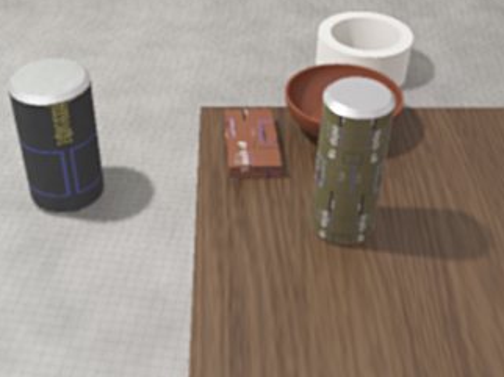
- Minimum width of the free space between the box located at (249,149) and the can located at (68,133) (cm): 11.4
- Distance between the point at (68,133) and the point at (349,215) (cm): 23.4
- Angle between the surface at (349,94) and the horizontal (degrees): 0
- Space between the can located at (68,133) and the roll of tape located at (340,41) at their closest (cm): 27.7
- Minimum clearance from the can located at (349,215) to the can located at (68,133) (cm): 18.6
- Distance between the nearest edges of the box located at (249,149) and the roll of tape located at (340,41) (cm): 9.3
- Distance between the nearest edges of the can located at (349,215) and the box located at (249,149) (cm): 5.3
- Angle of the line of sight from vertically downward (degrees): 50
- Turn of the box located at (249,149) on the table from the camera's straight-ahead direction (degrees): 6
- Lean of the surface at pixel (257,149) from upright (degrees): 90
